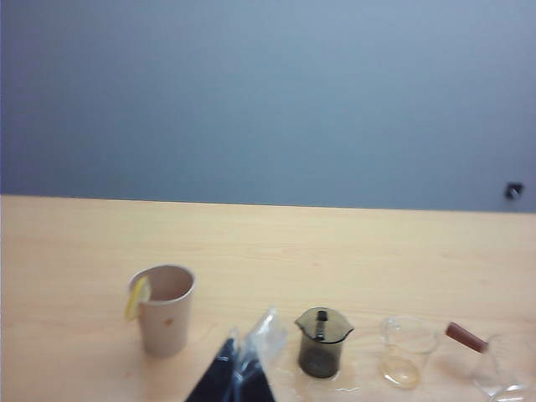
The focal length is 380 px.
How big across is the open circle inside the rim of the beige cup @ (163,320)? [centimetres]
7

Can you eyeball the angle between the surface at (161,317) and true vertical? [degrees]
8

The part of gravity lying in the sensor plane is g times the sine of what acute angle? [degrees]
64

